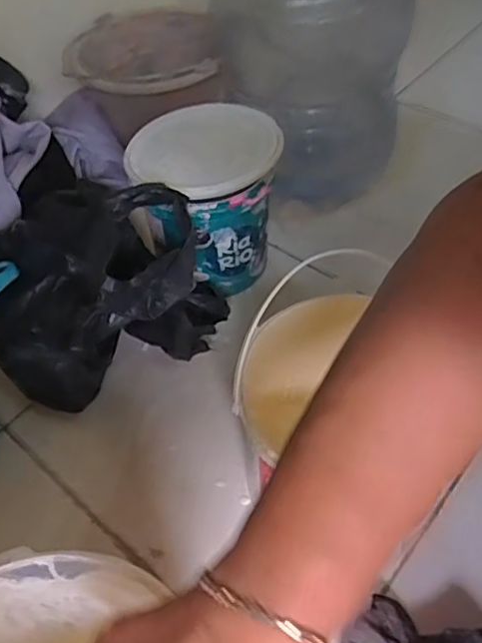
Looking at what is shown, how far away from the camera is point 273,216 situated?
786 mm

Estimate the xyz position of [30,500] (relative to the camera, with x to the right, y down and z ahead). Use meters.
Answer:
(-0.203, 0.172, 0.580)

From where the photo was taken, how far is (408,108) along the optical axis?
0.909m

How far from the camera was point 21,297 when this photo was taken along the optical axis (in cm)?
63.0

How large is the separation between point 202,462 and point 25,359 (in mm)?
214

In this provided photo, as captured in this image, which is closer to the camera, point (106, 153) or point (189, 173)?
point (189, 173)

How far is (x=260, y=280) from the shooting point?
0.744 meters

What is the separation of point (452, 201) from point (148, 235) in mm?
466

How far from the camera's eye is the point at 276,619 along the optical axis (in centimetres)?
24.0

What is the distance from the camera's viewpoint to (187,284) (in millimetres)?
534

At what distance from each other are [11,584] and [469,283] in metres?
0.330

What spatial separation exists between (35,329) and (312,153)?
393 millimetres

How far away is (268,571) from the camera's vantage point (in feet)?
0.808

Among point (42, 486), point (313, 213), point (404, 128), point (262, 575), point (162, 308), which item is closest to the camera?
point (262, 575)

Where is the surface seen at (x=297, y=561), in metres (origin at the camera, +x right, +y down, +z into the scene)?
(0.022, 0.096, 0.245)

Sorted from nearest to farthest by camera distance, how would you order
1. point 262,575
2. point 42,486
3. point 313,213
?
point 262,575 → point 42,486 → point 313,213

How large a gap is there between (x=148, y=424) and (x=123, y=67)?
0.621 m

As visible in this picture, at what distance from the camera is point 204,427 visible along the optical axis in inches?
24.60

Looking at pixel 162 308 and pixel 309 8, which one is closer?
pixel 162 308

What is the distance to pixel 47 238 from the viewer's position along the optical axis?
58.3 centimetres

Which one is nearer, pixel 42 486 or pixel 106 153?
pixel 42 486

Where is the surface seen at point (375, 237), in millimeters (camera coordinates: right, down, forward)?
(172, -110, 769)

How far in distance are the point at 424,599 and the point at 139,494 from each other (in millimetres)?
268
